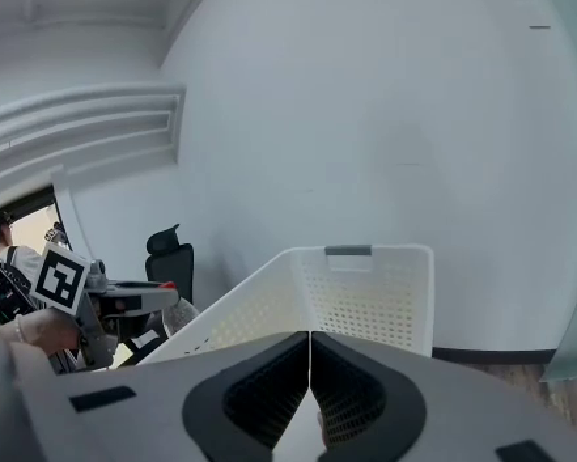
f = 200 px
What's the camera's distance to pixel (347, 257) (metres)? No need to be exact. about 0.30 metres
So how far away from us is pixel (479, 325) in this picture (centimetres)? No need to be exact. about 60 centimetres
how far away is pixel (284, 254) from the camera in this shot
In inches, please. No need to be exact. about 15 inches
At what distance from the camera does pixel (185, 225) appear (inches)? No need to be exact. about 67 inches
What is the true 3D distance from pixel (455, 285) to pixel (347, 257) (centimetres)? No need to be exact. about 70 centimetres
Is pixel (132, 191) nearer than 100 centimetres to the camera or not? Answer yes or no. no
